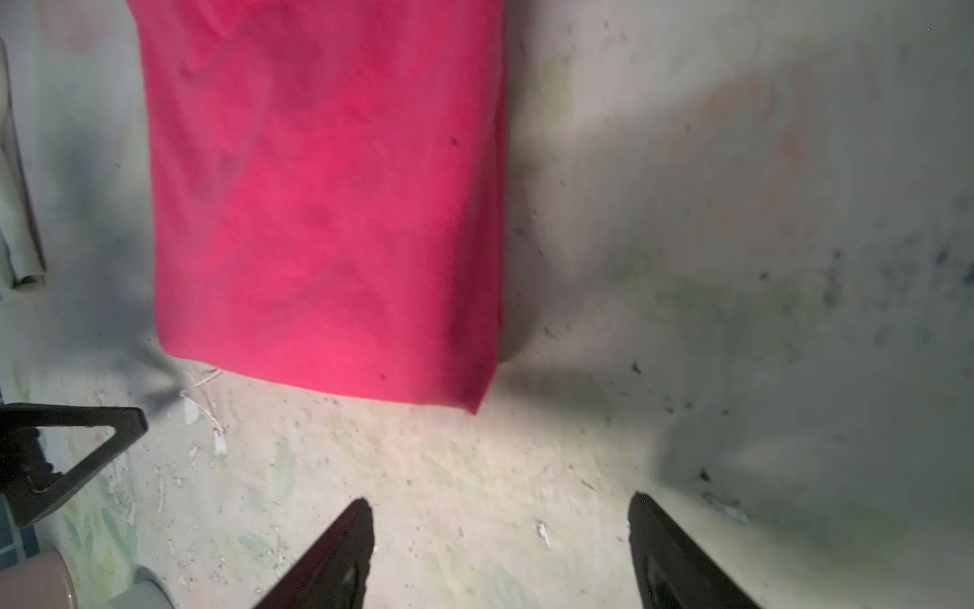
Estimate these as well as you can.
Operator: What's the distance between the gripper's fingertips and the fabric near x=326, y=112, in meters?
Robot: Approximately 0.126 meters
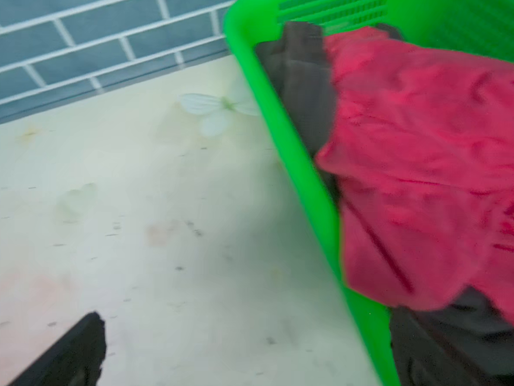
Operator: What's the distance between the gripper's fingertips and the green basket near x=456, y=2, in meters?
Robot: Approximately 0.373 meters
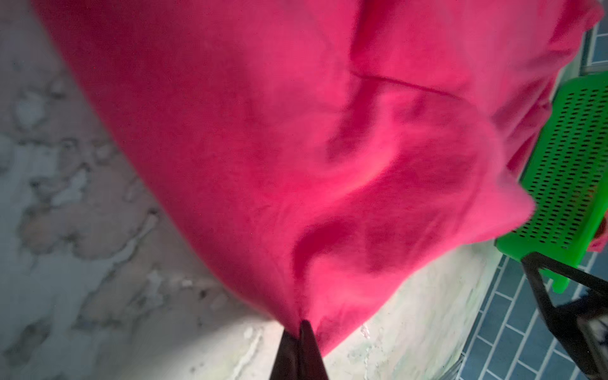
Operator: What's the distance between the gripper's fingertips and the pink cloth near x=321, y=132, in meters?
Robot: Approximately 0.079 meters
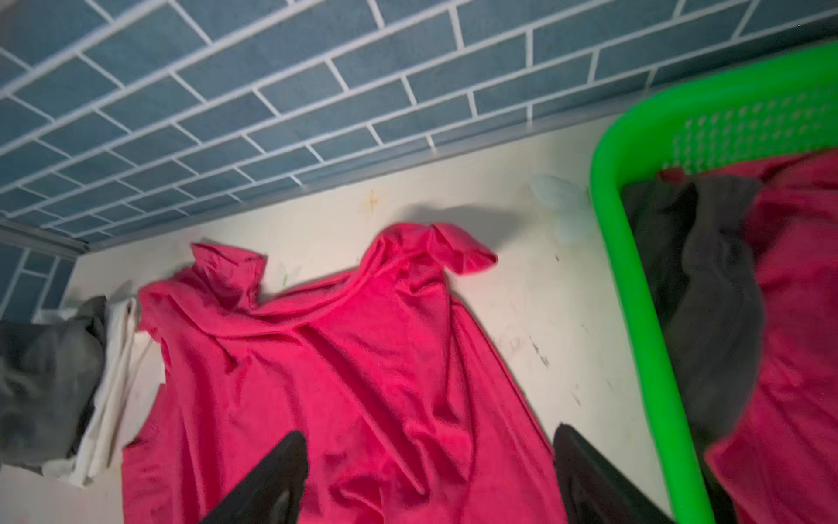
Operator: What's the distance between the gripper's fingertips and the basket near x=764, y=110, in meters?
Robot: Approximately 0.292 meters
